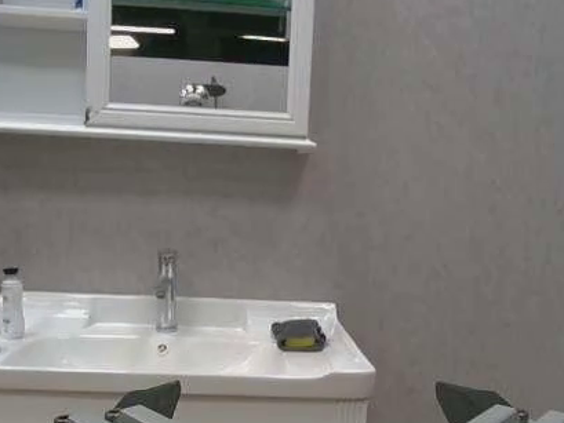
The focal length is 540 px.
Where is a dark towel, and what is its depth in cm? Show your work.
Location: (299, 334)
Endpoints: (272, 335), (324, 335)
Span in the image = 324 - 272 = 52 px
True span ~ 12.0 cm
Distance from the camera = focal length * true span / span in the image = 540 * 12.0 / 52 = 124.6 cm
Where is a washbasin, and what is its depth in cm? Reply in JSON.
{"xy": [126, 372], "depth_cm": 85.6}
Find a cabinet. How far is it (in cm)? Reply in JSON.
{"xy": [21, 58], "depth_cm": 123.0}
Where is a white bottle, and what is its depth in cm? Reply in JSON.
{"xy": [11, 303], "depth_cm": 111.2}
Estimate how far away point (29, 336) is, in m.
1.15
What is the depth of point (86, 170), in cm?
127.5
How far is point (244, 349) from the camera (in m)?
1.21
